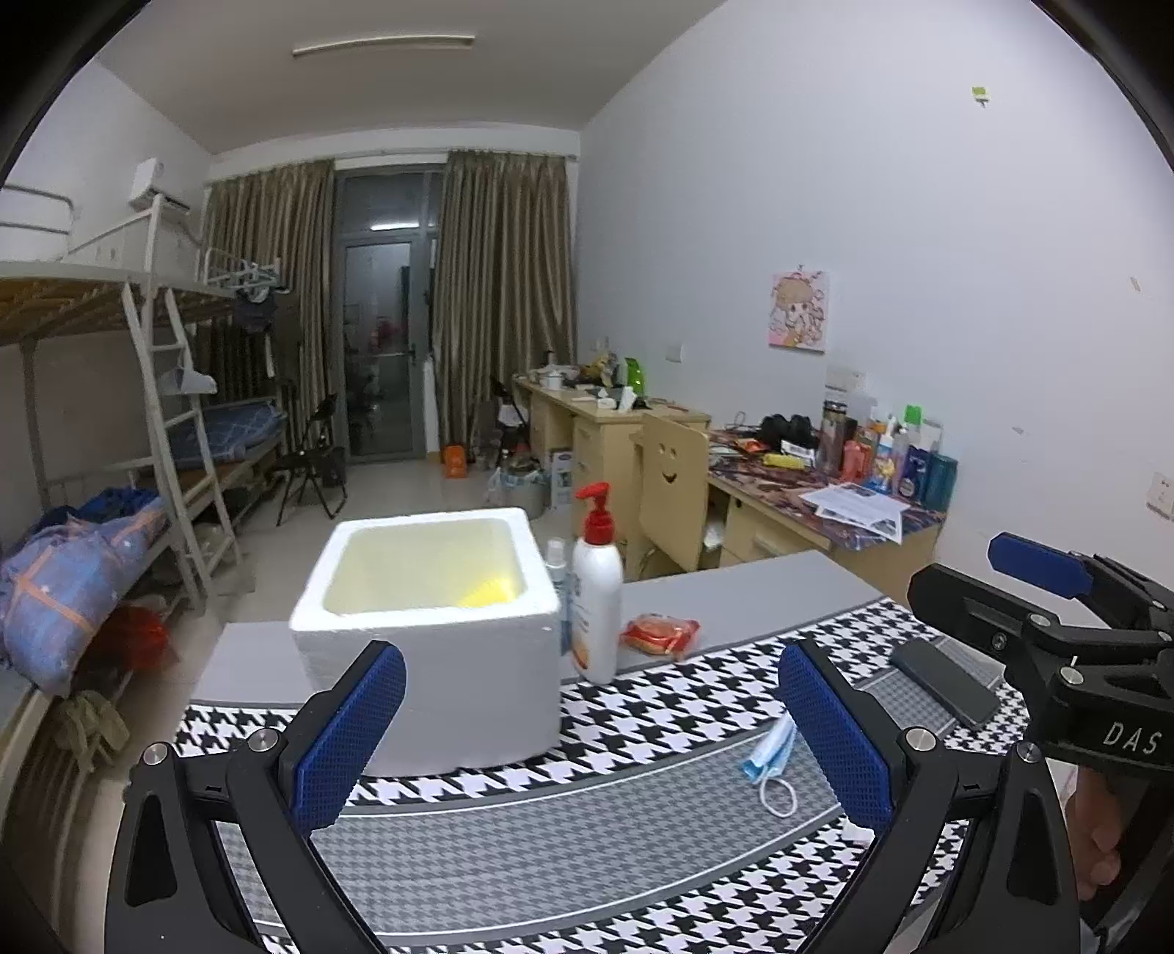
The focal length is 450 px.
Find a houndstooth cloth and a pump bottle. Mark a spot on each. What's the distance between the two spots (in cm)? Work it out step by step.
Houndstooth cloth: pixel (660, 720), depth ≈ 38.5 cm
Pump bottle: pixel (596, 587), depth ≈ 38.8 cm
Gap in the image plane ≈ 14.1 cm
Depth gap = 38.8 - 38.5 = 0.3 cm
Total distance = √(gap in the image plane² + depth gap²) = √(14.1² + 0.3²) = 14.1 cm
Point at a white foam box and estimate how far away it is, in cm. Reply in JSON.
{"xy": [434, 630], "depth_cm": 25.4}
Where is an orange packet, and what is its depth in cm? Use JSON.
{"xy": [658, 632], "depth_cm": 47.7}
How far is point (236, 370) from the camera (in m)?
2.74
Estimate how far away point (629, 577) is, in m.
1.74
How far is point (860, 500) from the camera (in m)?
0.99
